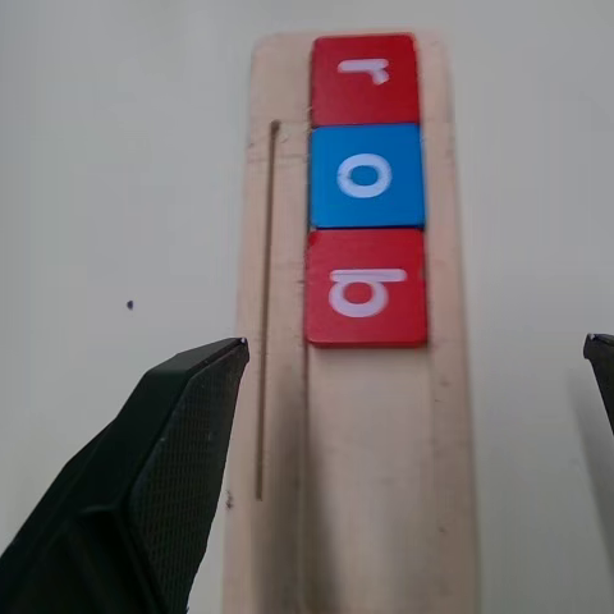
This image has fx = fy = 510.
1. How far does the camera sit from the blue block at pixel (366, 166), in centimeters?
15.8 cm or so.
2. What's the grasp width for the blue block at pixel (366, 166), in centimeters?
Around 3.5 cm across.
